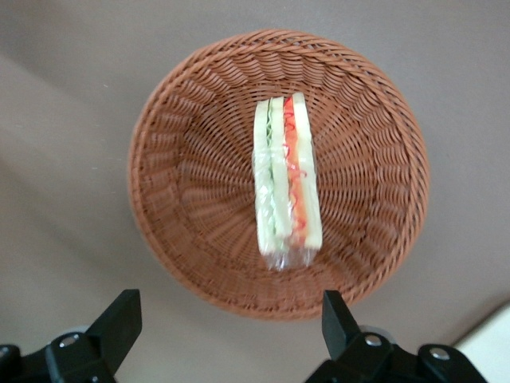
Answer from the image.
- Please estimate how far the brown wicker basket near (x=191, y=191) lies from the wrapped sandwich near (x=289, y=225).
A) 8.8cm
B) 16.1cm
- B
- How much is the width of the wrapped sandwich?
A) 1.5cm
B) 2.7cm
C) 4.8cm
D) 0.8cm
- C
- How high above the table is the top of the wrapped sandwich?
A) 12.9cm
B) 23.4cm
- A
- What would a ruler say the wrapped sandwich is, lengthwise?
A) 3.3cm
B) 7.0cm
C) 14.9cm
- C
